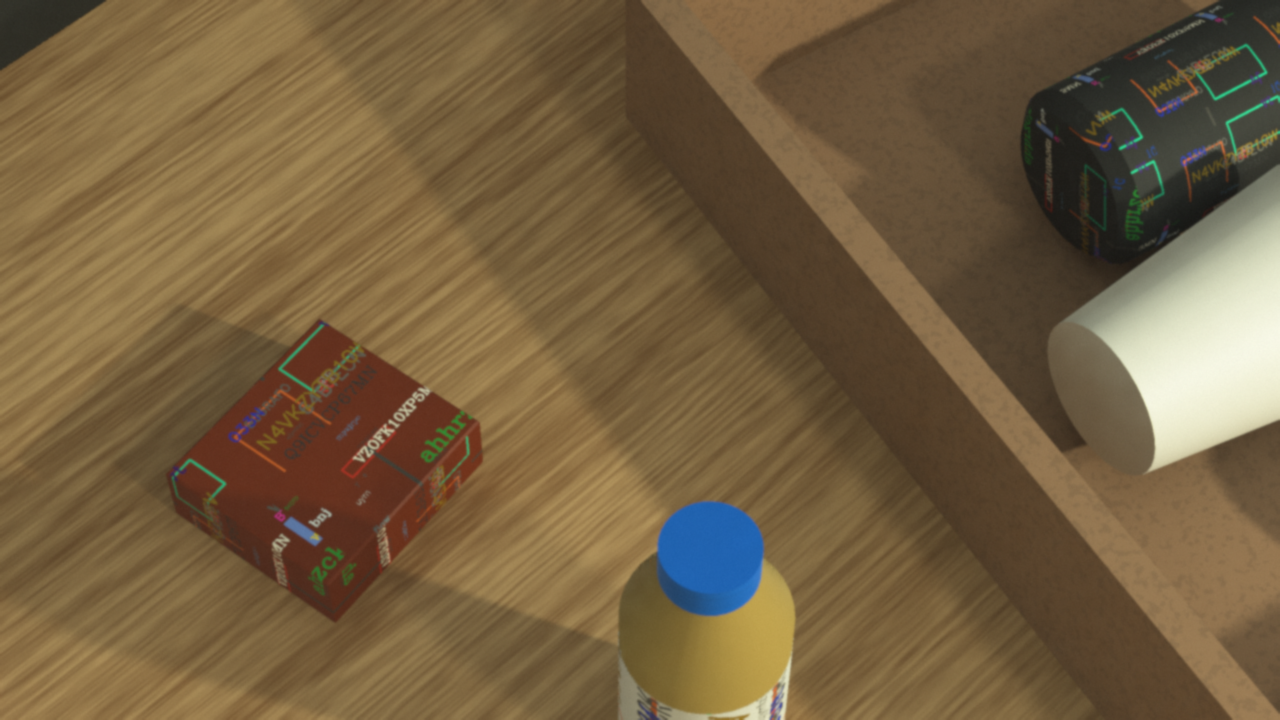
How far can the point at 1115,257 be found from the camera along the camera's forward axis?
94.9 cm

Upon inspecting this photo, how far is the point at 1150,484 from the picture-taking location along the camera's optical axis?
3.021 feet

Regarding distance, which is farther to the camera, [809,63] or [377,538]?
[809,63]

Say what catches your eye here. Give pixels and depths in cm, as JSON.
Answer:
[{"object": "bottle", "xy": [705, 624], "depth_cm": 76.5}]

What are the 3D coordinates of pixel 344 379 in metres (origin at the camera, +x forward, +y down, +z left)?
(0.914, 0.007, 0.100)

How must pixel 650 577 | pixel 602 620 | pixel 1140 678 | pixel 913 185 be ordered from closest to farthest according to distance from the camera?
pixel 650 577
pixel 1140 678
pixel 602 620
pixel 913 185

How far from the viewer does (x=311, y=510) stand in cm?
88.5

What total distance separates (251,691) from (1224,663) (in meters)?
0.31

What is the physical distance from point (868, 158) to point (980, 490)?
0.17 metres

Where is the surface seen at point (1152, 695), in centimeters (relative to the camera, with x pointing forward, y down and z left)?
(83.4, 10.4, -15.9)

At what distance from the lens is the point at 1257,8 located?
95.3cm

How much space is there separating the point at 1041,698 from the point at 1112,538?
78 millimetres

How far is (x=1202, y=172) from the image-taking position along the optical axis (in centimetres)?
93.2

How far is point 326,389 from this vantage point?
91.2cm

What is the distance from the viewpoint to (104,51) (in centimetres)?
103.0

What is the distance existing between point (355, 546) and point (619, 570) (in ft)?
0.30

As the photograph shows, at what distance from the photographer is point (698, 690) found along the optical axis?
2.549ft

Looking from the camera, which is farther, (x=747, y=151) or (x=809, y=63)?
(x=809, y=63)
